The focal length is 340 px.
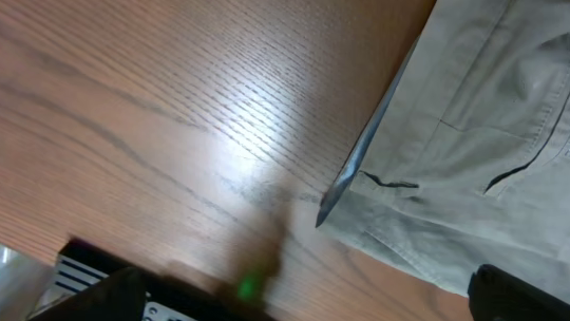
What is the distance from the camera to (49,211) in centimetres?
37.1

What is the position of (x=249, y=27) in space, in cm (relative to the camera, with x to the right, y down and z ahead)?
(-2.5, -9.7, 25.3)

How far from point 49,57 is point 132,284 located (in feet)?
0.887

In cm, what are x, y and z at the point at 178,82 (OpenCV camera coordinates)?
(-8.4, -6.2, 28.1)

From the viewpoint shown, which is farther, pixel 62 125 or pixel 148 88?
pixel 62 125

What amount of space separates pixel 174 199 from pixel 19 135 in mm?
149

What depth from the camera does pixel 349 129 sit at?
280 millimetres

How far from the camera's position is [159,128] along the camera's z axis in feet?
0.995

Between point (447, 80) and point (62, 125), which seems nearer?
point (447, 80)

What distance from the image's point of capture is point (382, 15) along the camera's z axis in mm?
236

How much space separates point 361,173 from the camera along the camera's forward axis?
0.297 metres

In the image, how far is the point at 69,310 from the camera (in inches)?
2.75

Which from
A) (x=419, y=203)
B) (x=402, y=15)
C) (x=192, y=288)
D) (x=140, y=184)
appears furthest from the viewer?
(x=192, y=288)

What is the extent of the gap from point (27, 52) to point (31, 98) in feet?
0.135

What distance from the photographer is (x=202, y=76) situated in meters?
0.276

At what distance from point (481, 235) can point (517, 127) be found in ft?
0.355

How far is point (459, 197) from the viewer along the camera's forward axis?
0.951 ft

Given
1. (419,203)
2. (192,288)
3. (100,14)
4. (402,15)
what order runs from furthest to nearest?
(192,288), (419,203), (100,14), (402,15)

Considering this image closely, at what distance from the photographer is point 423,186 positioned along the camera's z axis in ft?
0.954

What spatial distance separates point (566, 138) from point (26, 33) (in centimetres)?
42.7

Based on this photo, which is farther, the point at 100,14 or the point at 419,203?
the point at 419,203

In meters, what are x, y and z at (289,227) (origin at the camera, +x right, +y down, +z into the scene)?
(0.005, 0.066, 0.338)
